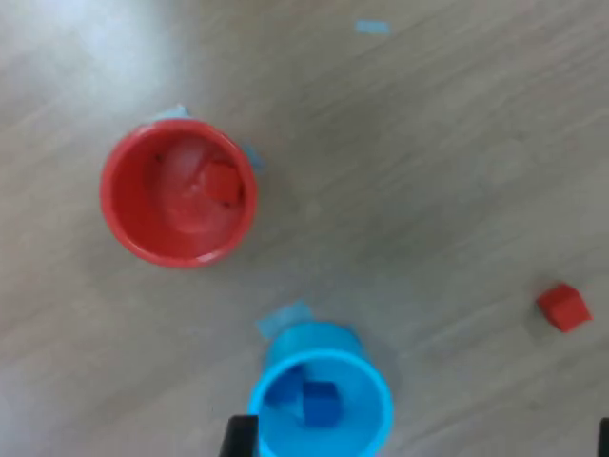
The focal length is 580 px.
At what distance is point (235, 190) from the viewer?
0.402 meters

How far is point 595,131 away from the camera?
44.3 centimetres

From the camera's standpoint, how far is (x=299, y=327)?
45.5 cm

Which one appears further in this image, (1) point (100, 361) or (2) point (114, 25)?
(1) point (100, 361)

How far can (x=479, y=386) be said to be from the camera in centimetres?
48.9

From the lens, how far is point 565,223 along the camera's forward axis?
45.9cm

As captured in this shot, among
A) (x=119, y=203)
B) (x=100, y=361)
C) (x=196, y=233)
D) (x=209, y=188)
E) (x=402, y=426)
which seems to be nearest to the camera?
(x=119, y=203)

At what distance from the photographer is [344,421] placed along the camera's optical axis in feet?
1.505

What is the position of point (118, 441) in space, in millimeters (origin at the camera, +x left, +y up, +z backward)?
(151, -173, -481)

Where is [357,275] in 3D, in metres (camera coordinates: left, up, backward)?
(-0.043, -0.036, -0.459)

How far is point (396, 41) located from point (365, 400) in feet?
0.879

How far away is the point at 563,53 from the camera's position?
1.401 ft

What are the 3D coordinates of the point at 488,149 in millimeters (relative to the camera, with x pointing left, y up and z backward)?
(-140, 61, -441)

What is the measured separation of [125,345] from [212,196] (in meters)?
0.149

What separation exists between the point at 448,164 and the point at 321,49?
0.420ft

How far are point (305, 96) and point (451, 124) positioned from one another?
11.0cm

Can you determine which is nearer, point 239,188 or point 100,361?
point 239,188

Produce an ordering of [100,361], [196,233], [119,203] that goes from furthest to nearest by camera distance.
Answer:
[100,361] → [196,233] → [119,203]

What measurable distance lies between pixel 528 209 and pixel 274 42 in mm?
231

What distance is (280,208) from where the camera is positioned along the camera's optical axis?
442 millimetres

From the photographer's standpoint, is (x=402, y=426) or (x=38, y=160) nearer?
(x=38, y=160)

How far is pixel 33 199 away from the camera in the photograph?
1.407 feet
